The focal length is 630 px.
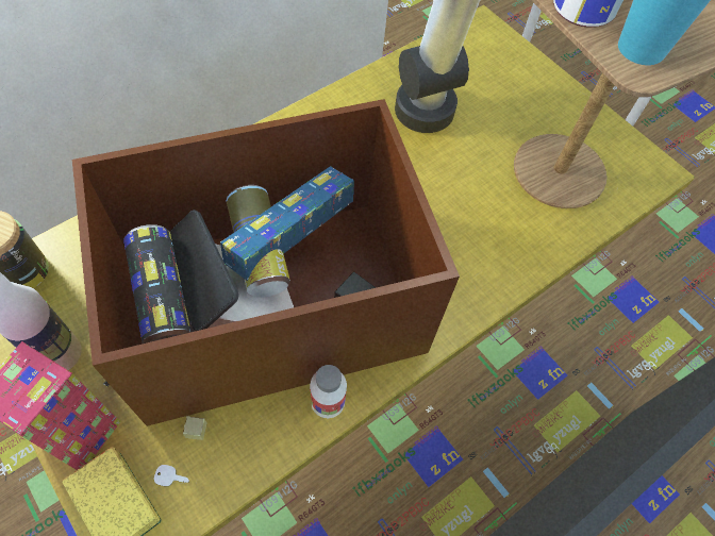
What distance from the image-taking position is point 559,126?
1077mm

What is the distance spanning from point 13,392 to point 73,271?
1.000ft

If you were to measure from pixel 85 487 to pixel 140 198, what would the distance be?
1.162 feet

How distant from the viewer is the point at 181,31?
3.833 ft

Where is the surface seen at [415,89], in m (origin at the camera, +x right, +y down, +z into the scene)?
(0.089, -0.274, 0.978)

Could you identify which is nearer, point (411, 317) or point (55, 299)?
point (411, 317)

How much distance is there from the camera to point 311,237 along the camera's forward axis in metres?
0.941

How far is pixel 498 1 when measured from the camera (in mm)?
2254

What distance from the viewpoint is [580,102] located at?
1.105m

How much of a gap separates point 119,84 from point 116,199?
47.9 centimetres

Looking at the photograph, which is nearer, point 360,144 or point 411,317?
point 411,317

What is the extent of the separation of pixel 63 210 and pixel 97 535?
812mm

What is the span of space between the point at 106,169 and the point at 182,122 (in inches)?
25.29

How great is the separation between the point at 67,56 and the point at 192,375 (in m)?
0.674

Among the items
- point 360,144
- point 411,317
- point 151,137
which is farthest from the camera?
point 151,137

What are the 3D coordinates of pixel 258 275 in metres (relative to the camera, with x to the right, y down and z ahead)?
(-0.116, 0.009, 0.732)

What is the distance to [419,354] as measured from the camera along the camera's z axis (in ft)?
2.821

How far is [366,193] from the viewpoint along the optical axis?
941 mm

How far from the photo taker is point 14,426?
1.990 ft

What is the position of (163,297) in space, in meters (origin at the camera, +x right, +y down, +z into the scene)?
(-0.212, 0.032, 0.684)

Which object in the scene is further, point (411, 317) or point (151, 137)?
point (151, 137)

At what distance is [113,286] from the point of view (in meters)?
0.740

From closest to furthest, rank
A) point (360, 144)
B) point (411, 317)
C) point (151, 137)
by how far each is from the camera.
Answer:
point (411, 317) → point (360, 144) → point (151, 137)
